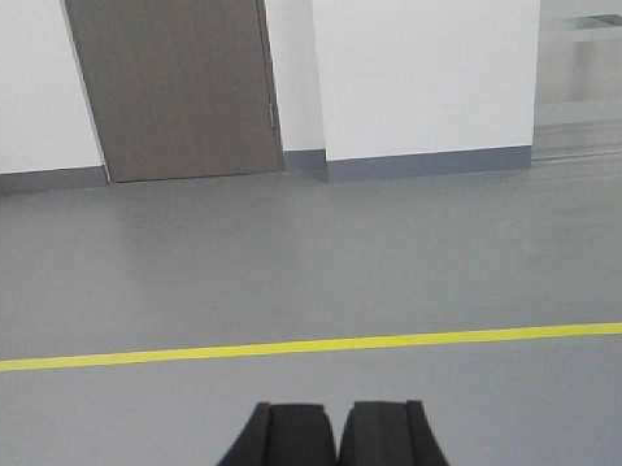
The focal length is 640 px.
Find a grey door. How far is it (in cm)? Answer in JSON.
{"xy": [178, 83], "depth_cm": 301.9}
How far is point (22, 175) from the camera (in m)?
3.239
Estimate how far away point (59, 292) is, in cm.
219.3
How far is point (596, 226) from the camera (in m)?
2.274
